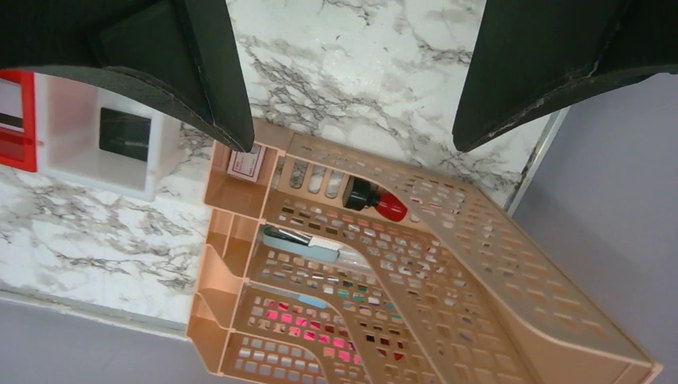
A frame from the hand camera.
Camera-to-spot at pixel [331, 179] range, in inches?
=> 17.6
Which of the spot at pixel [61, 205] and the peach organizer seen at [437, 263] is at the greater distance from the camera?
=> spot at pixel [61, 205]
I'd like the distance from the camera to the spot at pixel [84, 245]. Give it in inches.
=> 19.0
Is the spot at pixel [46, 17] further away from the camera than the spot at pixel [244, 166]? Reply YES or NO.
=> NO
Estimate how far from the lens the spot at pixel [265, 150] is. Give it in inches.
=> 16.3
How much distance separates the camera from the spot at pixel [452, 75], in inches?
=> 15.7
